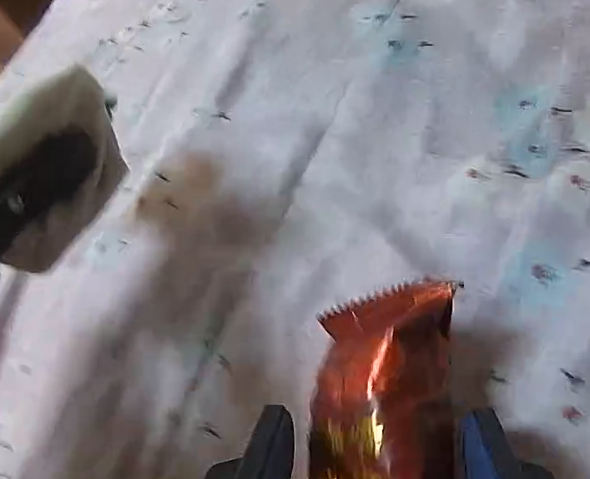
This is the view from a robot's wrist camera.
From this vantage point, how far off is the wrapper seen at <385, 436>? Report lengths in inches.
3.6 in
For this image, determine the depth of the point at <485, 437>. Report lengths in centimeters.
8.7 cm
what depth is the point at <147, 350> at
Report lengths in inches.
7.6 in
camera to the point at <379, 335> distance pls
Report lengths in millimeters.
108 mm
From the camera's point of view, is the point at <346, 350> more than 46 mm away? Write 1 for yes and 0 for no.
1
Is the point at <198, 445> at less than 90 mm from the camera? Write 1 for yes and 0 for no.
0
